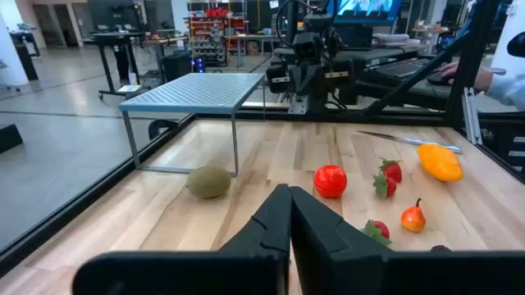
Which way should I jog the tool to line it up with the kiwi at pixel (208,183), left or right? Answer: left
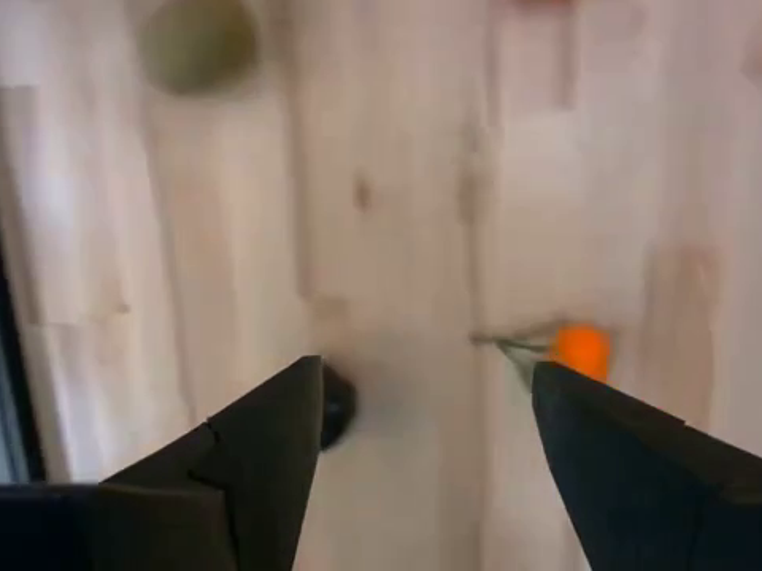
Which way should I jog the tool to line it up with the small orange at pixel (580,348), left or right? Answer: right
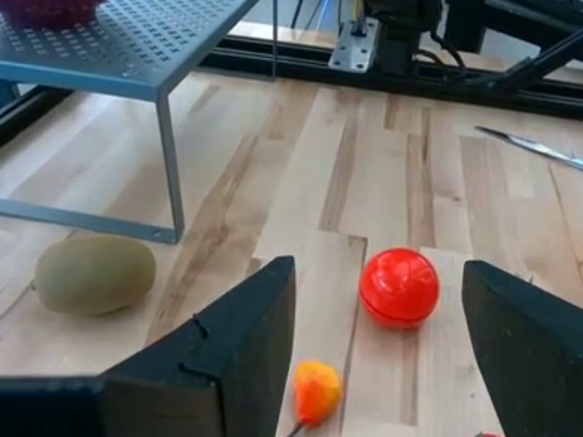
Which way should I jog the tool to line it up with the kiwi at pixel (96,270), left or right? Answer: left
